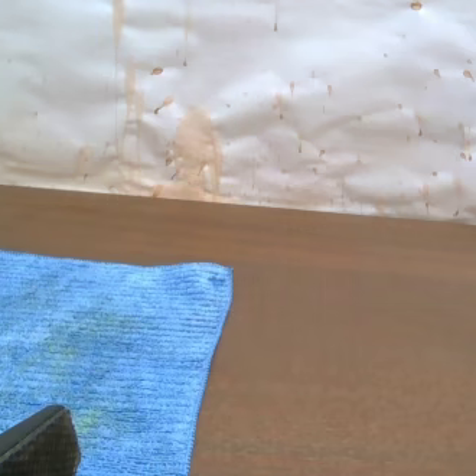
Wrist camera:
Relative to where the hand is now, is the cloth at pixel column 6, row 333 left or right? Left
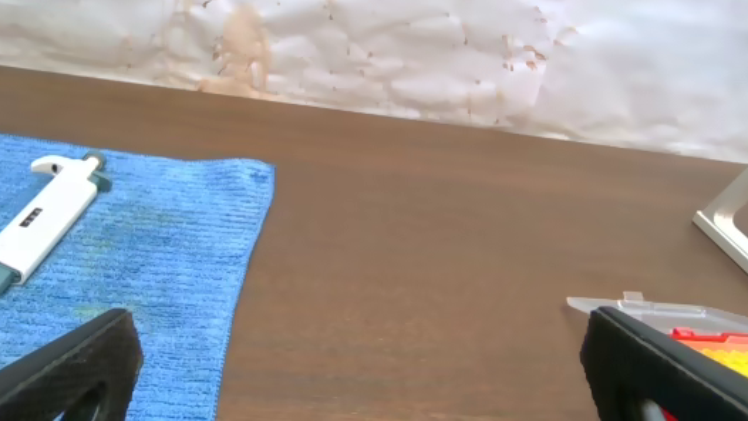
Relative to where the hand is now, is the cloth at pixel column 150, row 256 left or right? Left
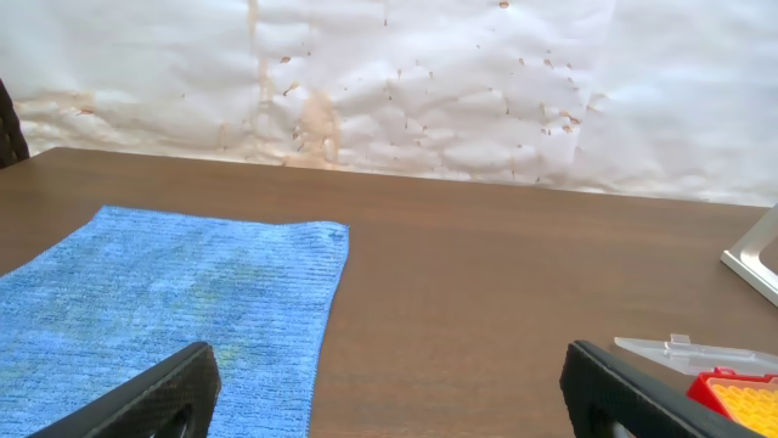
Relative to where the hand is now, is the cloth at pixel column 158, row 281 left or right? Left
